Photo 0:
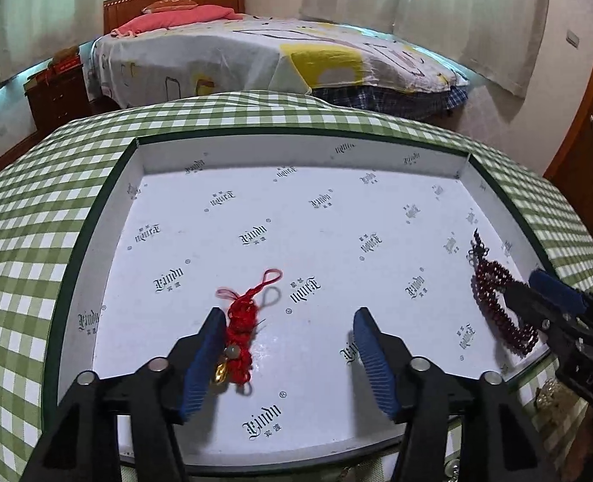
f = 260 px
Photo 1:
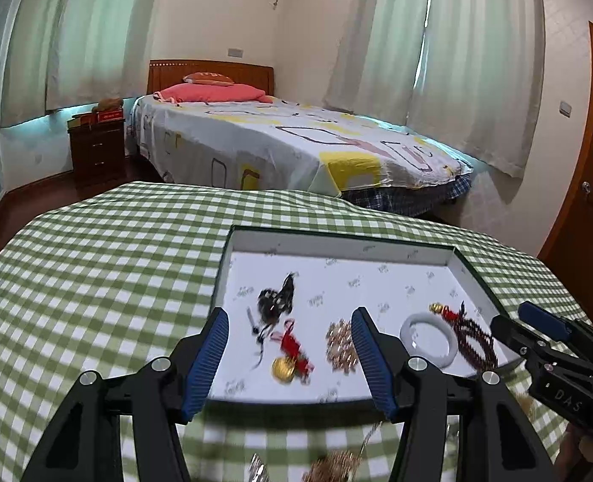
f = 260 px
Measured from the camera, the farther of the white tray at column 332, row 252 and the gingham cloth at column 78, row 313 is the white tray.
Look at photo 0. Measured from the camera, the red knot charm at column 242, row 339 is 12 centimeters away.
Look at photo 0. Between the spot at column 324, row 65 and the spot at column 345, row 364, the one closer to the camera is the spot at column 345, row 364.
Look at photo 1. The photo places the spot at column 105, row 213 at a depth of 34 centimeters.
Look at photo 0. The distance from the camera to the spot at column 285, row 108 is 29 centimeters.
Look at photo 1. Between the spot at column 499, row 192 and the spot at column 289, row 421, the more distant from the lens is the spot at column 499, row 192.
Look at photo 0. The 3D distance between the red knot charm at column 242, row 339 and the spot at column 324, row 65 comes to 47 centimeters.
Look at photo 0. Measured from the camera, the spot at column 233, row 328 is 12 centimeters away.
